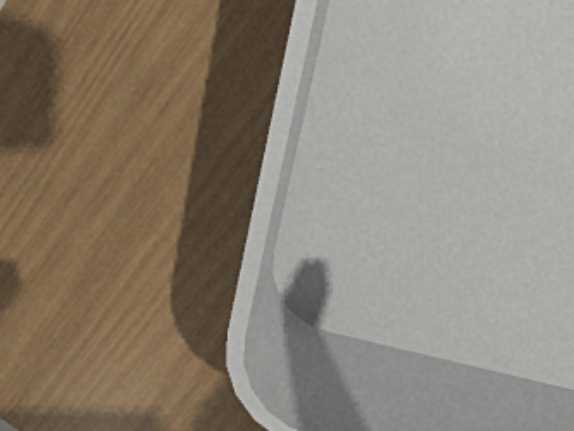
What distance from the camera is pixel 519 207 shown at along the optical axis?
29.1 cm

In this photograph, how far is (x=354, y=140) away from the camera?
0.290 meters

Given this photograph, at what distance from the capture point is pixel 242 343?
23.5 cm

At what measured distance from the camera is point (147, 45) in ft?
0.952

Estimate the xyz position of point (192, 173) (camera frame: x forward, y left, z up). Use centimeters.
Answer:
(30.5, 4.1, 1.8)

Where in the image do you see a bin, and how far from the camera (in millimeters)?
(564, 154), 283 millimeters

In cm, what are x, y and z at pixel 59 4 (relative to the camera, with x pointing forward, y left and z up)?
(28.9, 9.2, 8.5)

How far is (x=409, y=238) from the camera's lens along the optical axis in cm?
30.0

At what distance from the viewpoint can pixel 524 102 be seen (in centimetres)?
27.8

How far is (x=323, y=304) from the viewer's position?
1.030 ft

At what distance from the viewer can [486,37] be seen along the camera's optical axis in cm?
27.2
